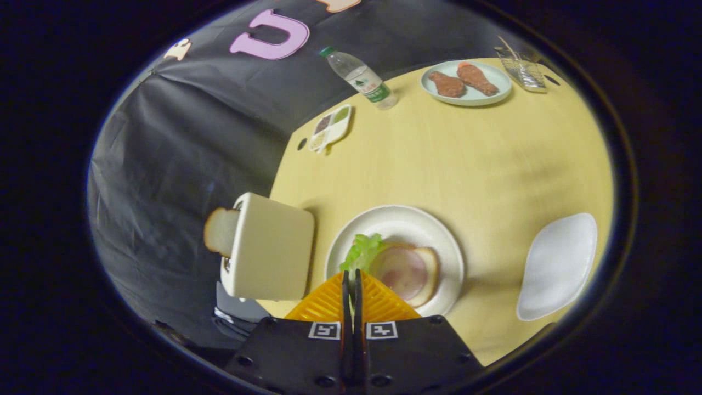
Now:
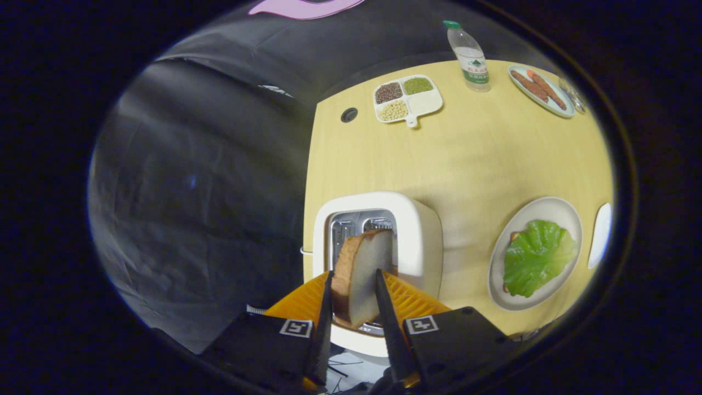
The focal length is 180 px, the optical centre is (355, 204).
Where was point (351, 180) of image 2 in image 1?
[287, 194]
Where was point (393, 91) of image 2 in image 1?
[325, 123]
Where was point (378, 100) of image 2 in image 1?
[315, 131]
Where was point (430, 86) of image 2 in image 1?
[346, 115]
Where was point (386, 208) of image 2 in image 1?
[244, 199]
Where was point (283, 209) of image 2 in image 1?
hidden
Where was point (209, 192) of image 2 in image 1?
[210, 195]
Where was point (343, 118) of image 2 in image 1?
[298, 147]
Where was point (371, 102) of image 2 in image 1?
[312, 134]
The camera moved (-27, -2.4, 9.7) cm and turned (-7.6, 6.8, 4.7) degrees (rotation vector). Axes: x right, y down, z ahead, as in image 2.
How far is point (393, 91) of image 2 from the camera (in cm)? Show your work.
Same point in image 1: (325, 123)
Lens distortion: too large to triangulate
Estimated depth ≈ 35.6 cm
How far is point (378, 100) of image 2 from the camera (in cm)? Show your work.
Same point in image 1: (315, 131)
Lens distortion: too large to triangulate
Estimated depth ≈ 37.7 cm
